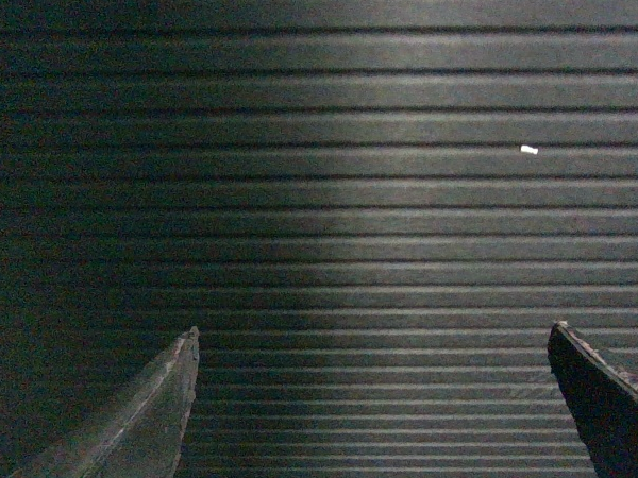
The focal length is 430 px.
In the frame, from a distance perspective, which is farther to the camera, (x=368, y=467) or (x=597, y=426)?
(x=368, y=467)

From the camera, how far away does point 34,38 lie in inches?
10.00

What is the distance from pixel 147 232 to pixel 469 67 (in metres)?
0.244

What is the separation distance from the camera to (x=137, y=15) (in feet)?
0.807

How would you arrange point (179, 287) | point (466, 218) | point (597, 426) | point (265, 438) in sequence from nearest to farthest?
1. point (597, 426)
2. point (466, 218)
3. point (179, 287)
4. point (265, 438)

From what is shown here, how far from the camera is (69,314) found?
1.147ft

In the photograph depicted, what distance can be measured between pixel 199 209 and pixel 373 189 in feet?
0.405

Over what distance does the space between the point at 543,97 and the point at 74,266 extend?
35.0 cm

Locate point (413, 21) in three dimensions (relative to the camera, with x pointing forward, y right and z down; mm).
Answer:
(244, 54, -125)

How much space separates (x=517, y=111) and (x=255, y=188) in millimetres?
177

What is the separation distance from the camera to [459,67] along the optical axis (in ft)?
0.832

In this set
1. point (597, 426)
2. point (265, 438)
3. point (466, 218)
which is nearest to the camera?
point (597, 426)

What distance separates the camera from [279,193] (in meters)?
0.296

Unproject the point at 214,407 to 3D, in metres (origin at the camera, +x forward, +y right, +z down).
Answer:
(0.407, -0.100, 0.162)

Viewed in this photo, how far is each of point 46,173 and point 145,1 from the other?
0.443 ft

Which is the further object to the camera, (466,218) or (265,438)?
(265,438)

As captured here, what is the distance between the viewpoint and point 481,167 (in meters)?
0.284

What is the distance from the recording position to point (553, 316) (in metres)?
0.344

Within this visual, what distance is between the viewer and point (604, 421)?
0.252 ft

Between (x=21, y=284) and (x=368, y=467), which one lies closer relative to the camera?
(x=21, y=284)

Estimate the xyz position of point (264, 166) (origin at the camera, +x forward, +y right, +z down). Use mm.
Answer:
(286, -36, -49)

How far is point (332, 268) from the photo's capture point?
1.073ft

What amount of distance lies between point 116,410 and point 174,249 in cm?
25.8
